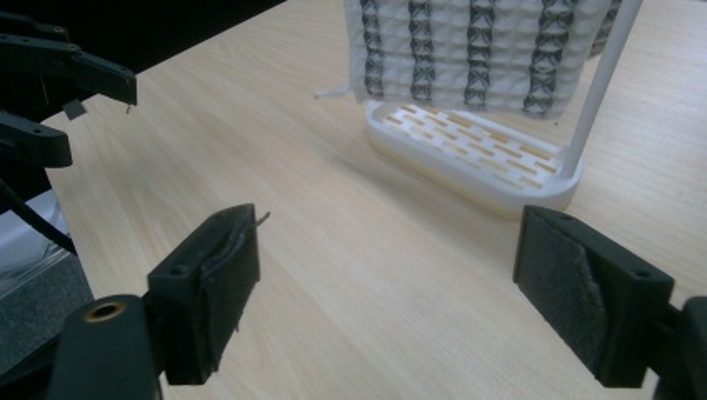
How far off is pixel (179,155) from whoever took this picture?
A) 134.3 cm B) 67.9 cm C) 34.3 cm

C) 34.3 cm

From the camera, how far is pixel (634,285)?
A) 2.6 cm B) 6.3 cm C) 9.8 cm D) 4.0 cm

B) 6.3 cm

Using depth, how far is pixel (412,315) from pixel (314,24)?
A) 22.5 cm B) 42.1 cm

B) 42.1 cm

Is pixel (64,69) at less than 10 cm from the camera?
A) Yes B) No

B) No

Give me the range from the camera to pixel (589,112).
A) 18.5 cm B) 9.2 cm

A) 18.5 cm

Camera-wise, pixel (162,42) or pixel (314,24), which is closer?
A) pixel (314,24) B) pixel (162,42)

A) pixel (314,24)

